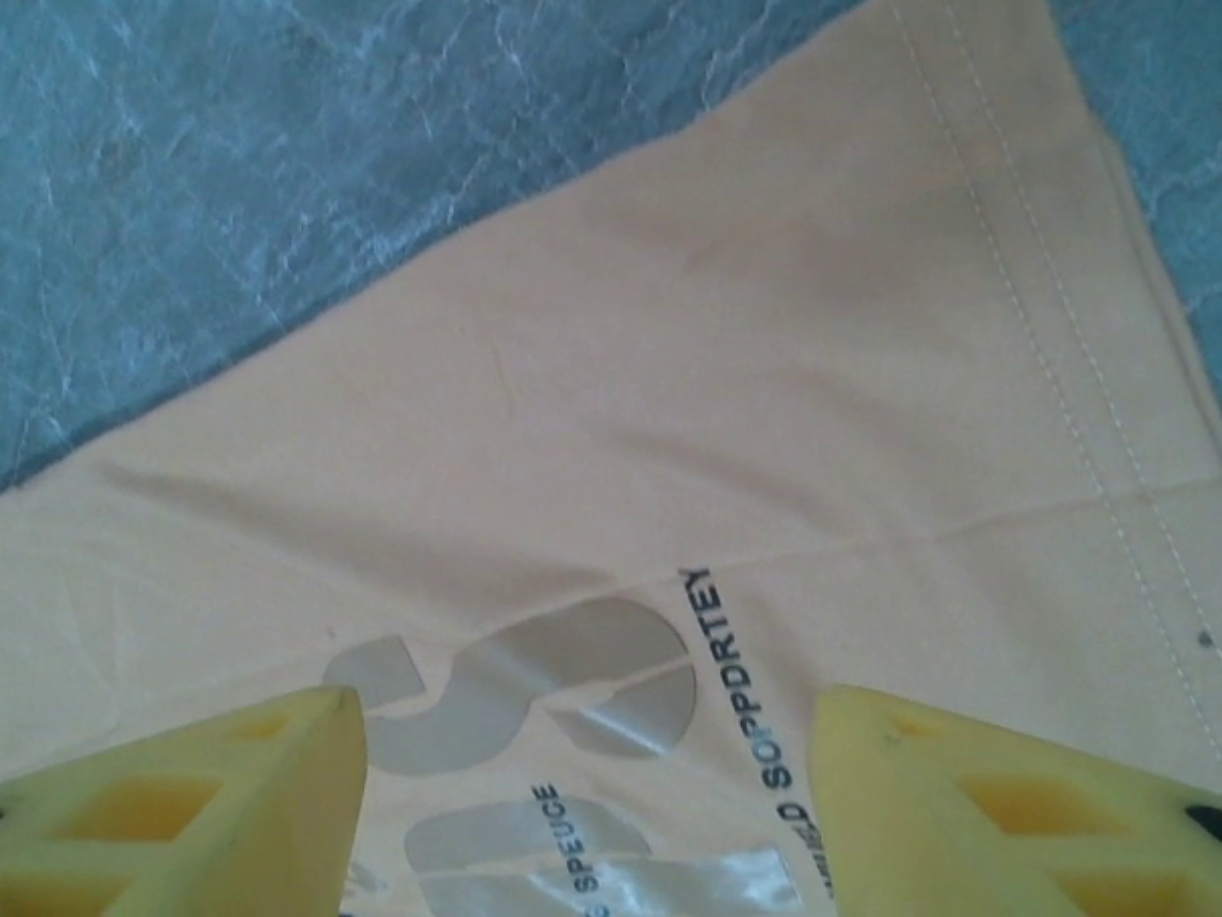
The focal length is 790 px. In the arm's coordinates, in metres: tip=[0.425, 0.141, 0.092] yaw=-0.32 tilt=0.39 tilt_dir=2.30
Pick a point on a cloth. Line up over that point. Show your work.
Cloth: at (798, 405)
Going straight down, the gripper lands at: (706, 512)
Offset right in the picture ~ 0.016 m
Offset up in the picture ~ 0.023 m
Picture right, in the arm's axes = (cos(yaw), sin(yaw)) = (cos(-0.32), sin(-0.32)) = (0.949, -0.315)
Picture up, in the arm's axes = (-sin(yaw), cos(yaw)) = (0.315, 0.949)
Move = offset right * picture right + offset up * picture up = 0.016 * (0.949, -0.315) + 0.023 * (0.315, 0.949) = (0.022, 0.017) m
Target = tip + move = (0.425, 0.141) + (0.022, 0.017) = (0.447, 0.158) m
Distance to move = sqrt(0.022**2 + 0.017**2) = 0.028 m
Lined up already (within 0.02 m)? 0.028 >= 0.02, so no
